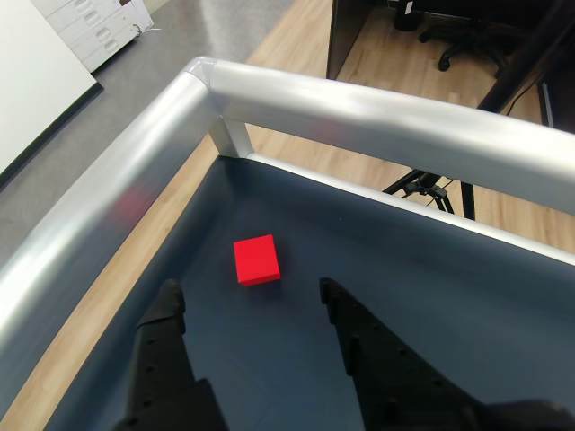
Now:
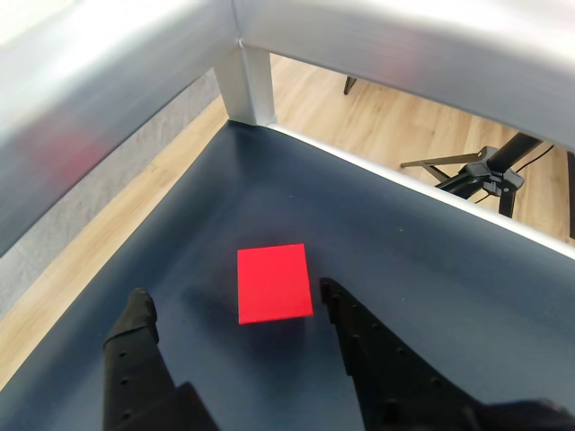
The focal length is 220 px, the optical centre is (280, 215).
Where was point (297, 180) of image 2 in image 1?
[270, 193]
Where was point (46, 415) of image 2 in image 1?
[125, 357]
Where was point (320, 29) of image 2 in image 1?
[265, 112]
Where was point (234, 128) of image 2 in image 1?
[223, 161]
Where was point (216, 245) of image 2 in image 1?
[220, 242]
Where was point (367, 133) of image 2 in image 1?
hidden
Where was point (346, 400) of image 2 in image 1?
[307, 322]
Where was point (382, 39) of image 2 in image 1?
[297, 118]
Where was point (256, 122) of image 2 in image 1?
[239, 156]
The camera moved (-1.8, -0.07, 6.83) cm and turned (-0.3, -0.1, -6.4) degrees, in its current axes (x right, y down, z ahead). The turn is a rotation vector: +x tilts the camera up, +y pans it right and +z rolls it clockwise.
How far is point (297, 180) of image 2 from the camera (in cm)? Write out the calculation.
In image 1: (270, 193)
Lens distortion: small
With the camera's turn undone = (270, 193) rotated by (0.3, 0.1, 6.4) degrees = (273, 191)
Disparity in x = 273 - 297 = -24 px
Pixels from centre = 273 - 280 = -7 px
Depth = (focal length · move right - pixels from centre · move ahead) / disparity = (220 · (-1.8) - (-7) · 6.83) / (-24) = (-396 - (-47.81)) / (-24) = -348.19 / (-24) = 14.5 cm
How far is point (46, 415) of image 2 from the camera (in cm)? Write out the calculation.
In image 1: (125, 357)
Lens distortion: too large to triangulate
Depth ≈ 9.8 cm
